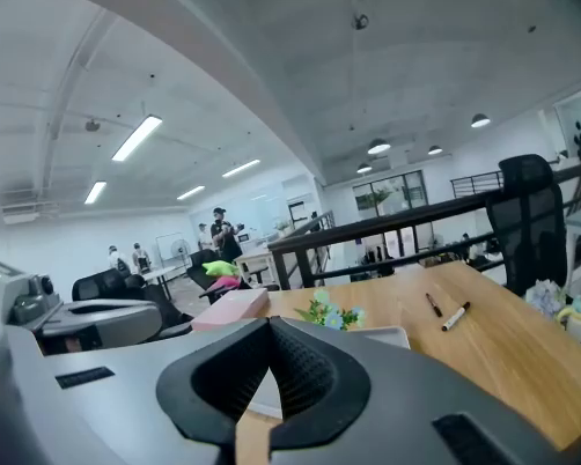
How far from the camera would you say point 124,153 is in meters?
1.87

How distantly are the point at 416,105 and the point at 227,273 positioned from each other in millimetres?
6328

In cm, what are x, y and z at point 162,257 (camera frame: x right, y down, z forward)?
(-439.7, 88.3, 512.3)

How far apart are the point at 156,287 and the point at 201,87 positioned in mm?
3111

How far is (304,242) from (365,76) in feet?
12.98

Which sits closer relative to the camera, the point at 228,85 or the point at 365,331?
the point at 365,331

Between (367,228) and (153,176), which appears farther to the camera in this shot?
(153,176)

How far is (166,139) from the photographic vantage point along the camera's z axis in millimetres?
3165

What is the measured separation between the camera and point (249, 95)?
3.890 feet

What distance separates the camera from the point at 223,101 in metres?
2.75

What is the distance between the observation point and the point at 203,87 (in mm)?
2216

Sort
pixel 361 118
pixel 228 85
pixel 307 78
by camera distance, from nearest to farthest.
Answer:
pixel 228 85, pixel 307 78, pixel 361 118

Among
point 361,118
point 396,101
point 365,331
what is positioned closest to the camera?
point 365,331

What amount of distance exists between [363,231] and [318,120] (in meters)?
4.43

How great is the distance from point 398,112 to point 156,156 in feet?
22.76

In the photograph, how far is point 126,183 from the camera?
4.01 meters

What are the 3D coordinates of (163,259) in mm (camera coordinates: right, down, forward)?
(-4367, 966, 5146)

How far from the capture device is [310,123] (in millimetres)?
4178

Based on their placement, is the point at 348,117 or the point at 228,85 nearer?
the point at 228,85

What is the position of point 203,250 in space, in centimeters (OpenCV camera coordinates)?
(-99.7, 20.9, 185.4)

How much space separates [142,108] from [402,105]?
6.11 metres

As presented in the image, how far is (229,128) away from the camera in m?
3.76

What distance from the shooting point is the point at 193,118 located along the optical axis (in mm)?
2907
